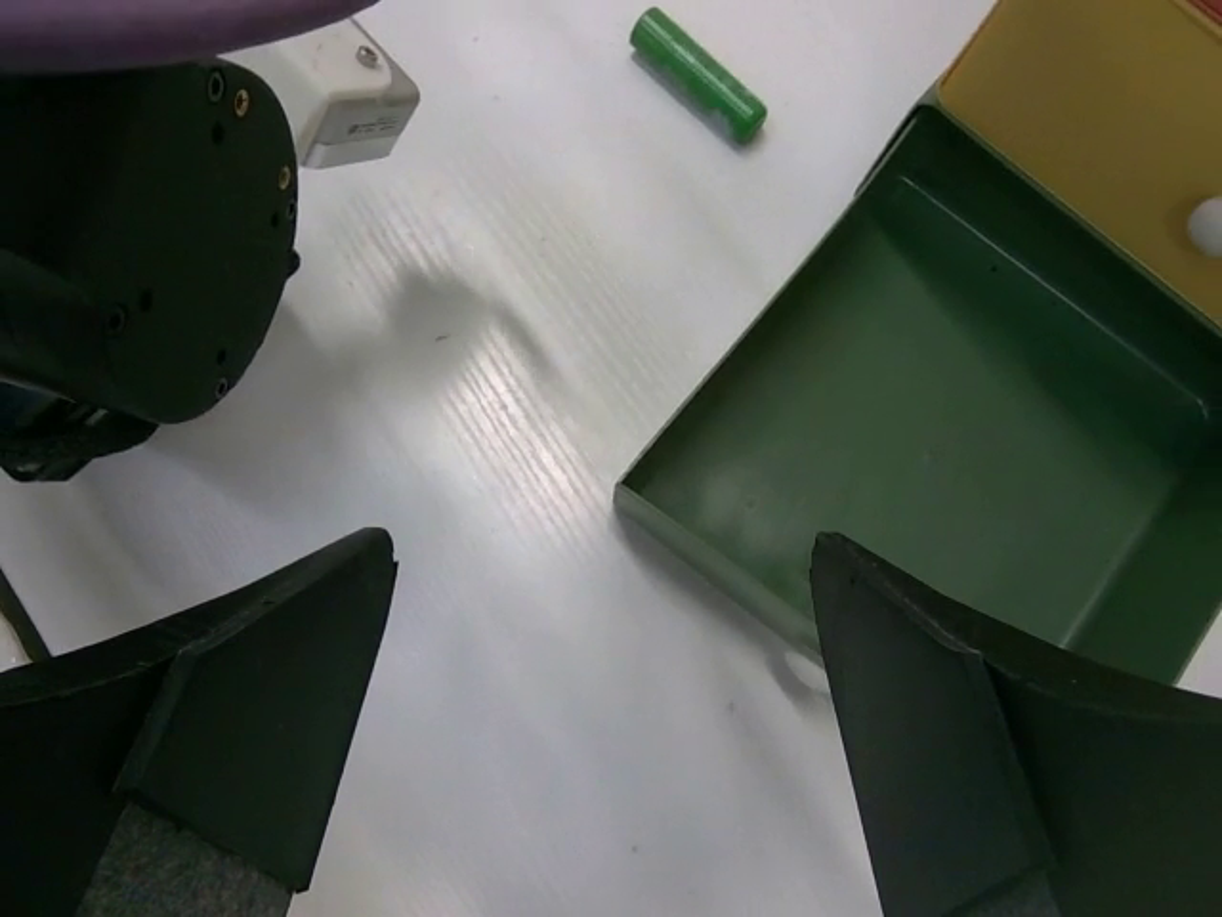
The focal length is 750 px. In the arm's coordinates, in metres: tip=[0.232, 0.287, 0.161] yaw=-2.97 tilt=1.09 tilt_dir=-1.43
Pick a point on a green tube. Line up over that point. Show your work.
Green tube: at (669, 48)
Where the gripper would land: (591, 583)
Offset right in the image ≈ 0.029 m
Offset up in the image ≈ 0.227 m
Image right, in the arm's axes = (cos(yaw), sin(yaw)) = (cos(-2.97), sin(-2.97)) = (-0.985, -0.171)
Image up, in the arm's axes = (-sin(yaw), cos(yaw)) = (0.171, -0.985)
Move = offset right × image right + offset up × image up = 0.029 × (-0.985, -0.171) + 0.227 × (0.171, -0.985) = (0.010, -0.229) m
Goal = tip + move = (0.232, 0.287) + (0.010, -0.229) = (0.242, 0.058) m
Distance to move = √(0.010² + (-0.229)²) = 0.229 m
Already lined up (within 0.02 m)? 0.229 ≥ 0.02, so no
